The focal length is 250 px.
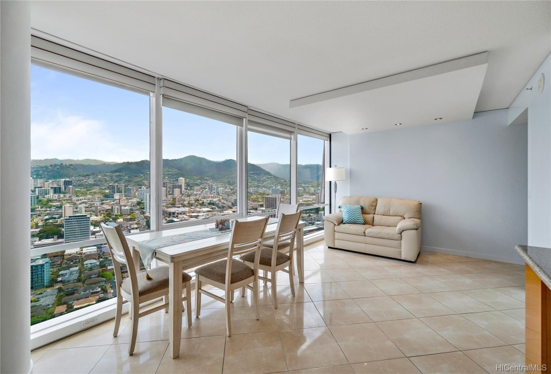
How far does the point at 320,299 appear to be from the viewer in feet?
9.23

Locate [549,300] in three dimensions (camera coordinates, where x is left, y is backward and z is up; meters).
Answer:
(-1.41, -1.27, -0.59)

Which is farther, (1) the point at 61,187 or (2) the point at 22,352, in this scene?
(1) the point at 61,187

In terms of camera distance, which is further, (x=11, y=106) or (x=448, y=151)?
(x=448, y=151)

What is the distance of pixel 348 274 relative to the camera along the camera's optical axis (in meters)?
3.56

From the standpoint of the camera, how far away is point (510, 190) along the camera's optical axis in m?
4.12

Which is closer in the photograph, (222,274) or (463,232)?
(222,274)

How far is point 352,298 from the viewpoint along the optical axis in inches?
112

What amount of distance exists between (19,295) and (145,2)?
204cm

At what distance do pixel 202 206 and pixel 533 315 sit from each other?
3.31m

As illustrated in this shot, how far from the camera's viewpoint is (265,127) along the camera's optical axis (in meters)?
4.54

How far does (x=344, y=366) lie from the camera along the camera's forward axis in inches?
69.9

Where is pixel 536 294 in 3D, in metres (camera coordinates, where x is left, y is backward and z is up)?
(-1.37, -1.30, -0.57)

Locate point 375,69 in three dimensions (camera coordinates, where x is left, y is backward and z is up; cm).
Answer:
(-106, -263, 126)

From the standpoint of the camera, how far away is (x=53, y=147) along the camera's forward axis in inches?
89.5

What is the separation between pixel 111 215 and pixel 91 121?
98 cm

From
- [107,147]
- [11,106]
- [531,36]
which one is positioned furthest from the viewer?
[107,147]

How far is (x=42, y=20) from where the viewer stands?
6.25ft

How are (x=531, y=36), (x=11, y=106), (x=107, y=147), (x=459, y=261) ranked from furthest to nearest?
1. (x=459, y=261)
2. (x=107, y=147)
3. (x=531, y=36)
4. (x=11, y=106)

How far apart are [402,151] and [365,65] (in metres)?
3.13

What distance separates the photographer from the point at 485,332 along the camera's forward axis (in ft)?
7.11

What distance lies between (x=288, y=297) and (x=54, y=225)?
2429mm

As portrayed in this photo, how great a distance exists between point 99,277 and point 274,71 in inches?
111
